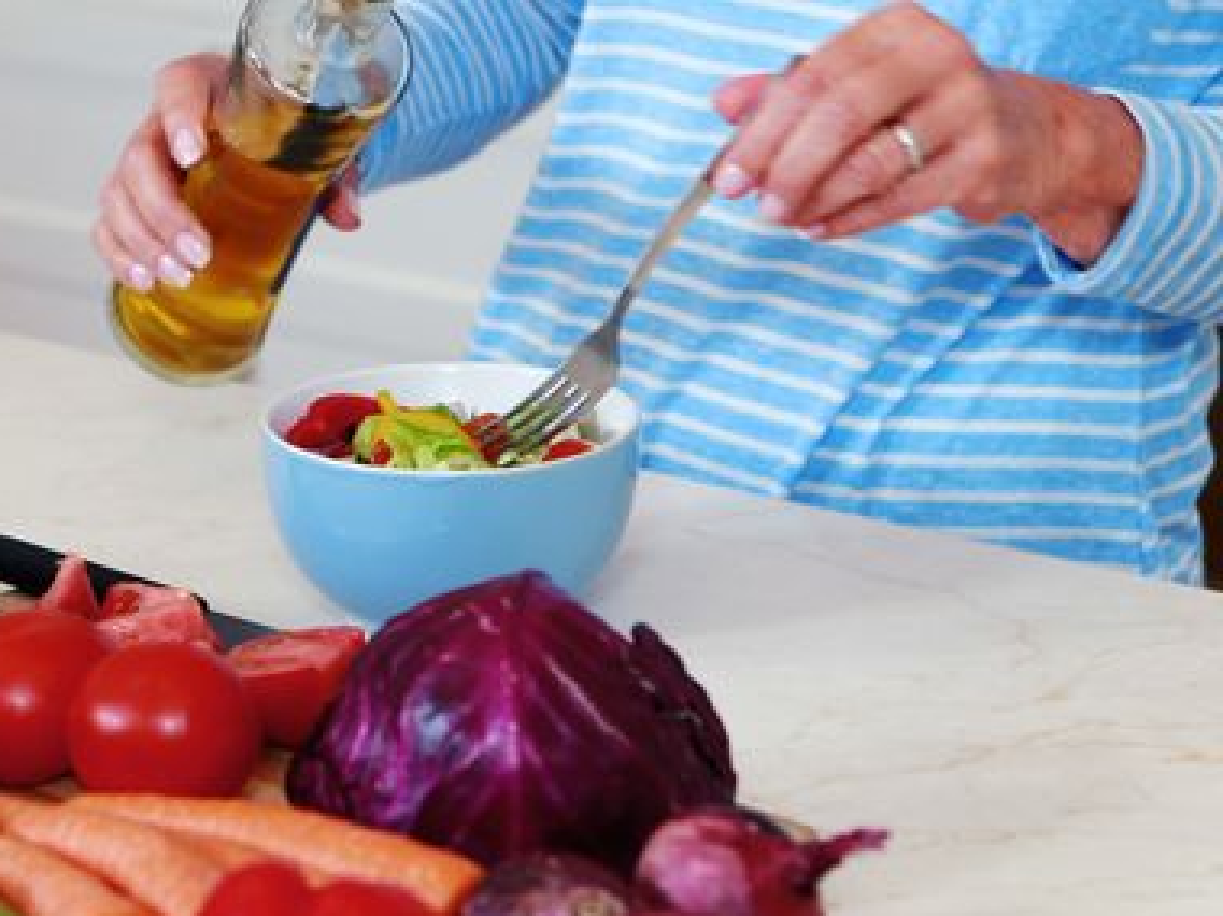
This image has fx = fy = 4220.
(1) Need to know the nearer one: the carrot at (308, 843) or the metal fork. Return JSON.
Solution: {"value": "carrot"}
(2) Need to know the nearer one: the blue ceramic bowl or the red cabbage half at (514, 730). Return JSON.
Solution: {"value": "red cabbage half"}
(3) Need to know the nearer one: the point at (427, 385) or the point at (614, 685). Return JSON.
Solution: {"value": "point at (614, 685)"}
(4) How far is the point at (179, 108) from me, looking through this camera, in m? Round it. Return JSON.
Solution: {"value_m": 1.7}
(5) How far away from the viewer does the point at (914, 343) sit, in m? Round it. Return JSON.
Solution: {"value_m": 1.9}
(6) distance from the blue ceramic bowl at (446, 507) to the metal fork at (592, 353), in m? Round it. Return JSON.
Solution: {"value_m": 0.1}
